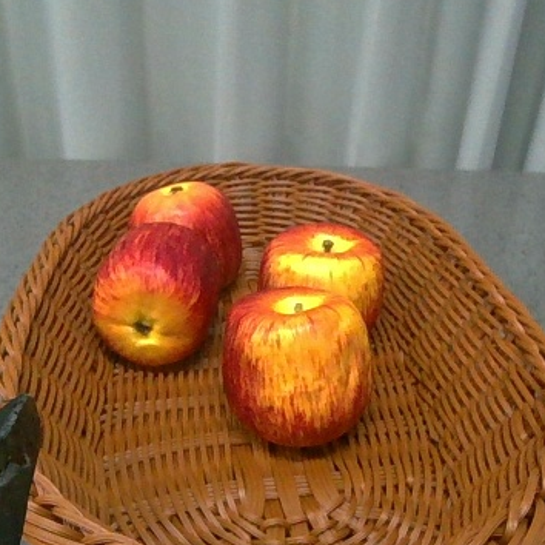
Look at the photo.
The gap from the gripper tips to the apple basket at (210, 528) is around 16.5 centimetres.
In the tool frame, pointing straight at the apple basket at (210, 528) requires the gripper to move down.
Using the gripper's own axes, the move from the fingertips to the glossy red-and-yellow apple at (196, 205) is 3.0 centimetres to the left, 7.7 centimetres down and 25.9 centimetres forward.
